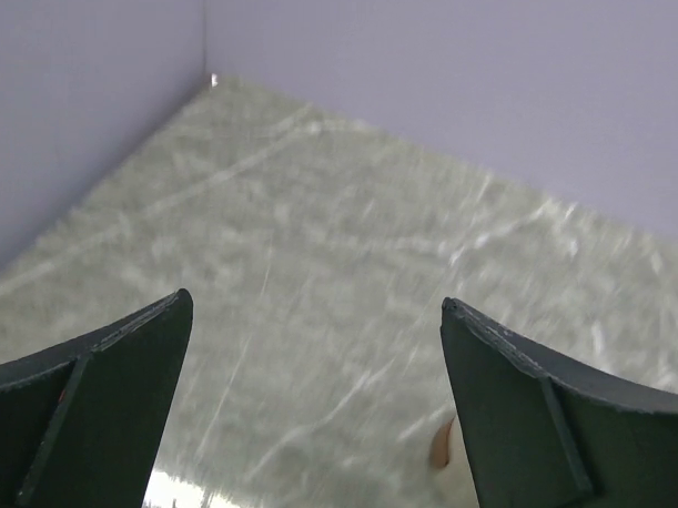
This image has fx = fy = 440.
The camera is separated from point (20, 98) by 30 cm.
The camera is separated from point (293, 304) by 35 cm.
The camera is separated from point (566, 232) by 47 cm.
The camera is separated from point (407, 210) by 44 cm.
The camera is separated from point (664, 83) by 40 cm.
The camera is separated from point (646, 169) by 46 cm.
